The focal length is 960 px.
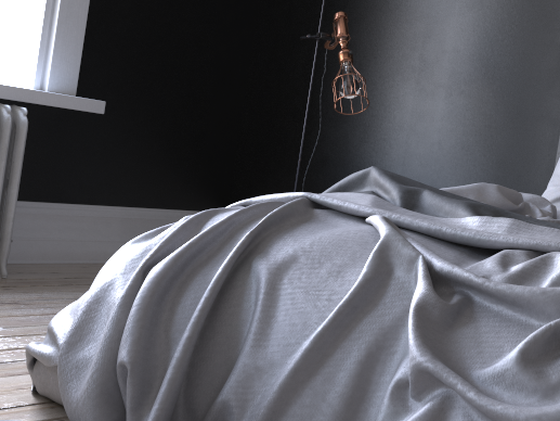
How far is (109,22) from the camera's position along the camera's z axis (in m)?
5.43

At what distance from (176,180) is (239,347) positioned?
12.1ft

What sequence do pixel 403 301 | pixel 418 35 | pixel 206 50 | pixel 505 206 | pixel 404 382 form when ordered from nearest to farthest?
1. pixel 404 382
2. pixel 403 301
3. pixel 505 206
4. pixel 418 35
5. pixel 206 50

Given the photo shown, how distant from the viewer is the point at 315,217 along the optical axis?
271 centimetres

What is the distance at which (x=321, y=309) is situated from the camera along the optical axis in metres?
2.28

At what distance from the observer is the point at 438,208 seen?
278 centimetres

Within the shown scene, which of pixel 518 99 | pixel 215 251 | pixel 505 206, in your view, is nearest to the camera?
pixel 215 251

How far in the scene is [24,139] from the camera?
471cm

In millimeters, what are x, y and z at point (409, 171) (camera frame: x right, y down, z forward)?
(741, -219, 5429)

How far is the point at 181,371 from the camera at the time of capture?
230 cm

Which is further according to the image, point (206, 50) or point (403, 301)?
point (206, 50)

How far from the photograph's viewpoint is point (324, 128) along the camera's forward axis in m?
5.86

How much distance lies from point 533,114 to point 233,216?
274cm

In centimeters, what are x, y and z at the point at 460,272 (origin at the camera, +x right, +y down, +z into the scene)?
(40, 14, 213)

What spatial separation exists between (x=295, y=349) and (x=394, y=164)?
337 centimetres

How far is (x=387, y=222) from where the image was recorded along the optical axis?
236 centimetres

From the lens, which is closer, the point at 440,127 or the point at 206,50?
the point at 440,127

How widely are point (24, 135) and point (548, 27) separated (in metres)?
2.68

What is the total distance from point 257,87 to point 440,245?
154 inches

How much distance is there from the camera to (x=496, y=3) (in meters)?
5.10

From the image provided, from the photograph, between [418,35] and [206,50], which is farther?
[206,50]

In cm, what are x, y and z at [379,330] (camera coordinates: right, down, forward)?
(23, 27, 218)

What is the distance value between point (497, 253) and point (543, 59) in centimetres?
287
